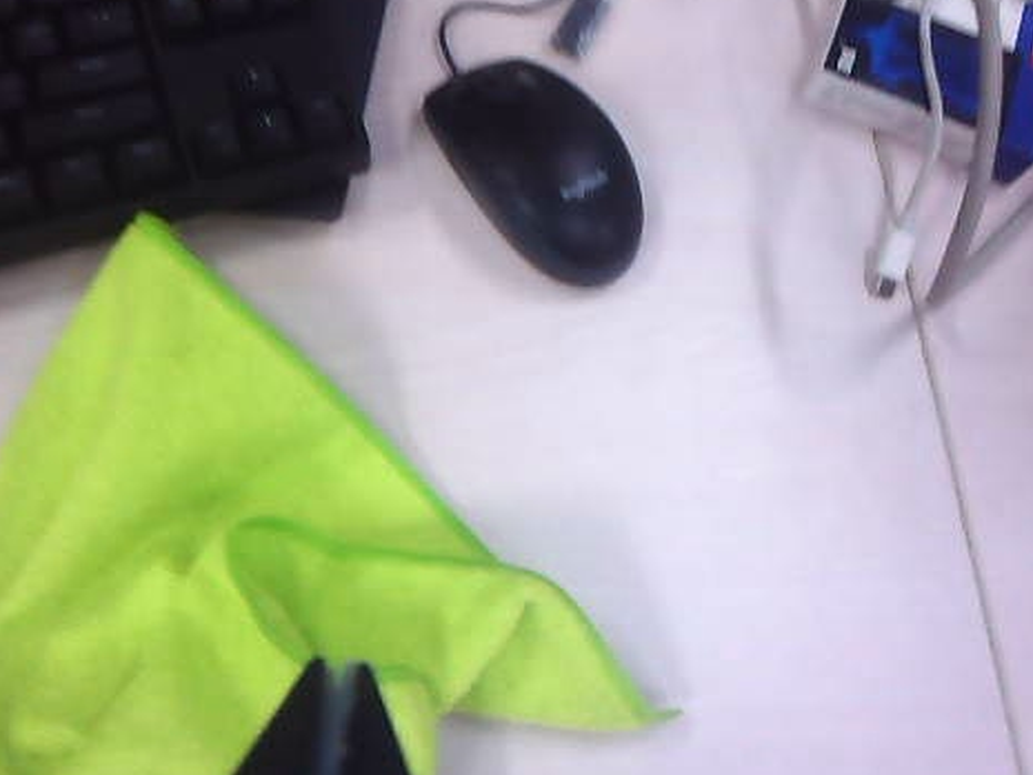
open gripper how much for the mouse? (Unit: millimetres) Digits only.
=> 62
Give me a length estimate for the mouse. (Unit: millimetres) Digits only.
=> 105
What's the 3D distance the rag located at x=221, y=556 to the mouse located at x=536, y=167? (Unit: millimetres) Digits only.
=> 181
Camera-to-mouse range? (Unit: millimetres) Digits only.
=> 384
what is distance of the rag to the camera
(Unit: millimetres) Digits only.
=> 305
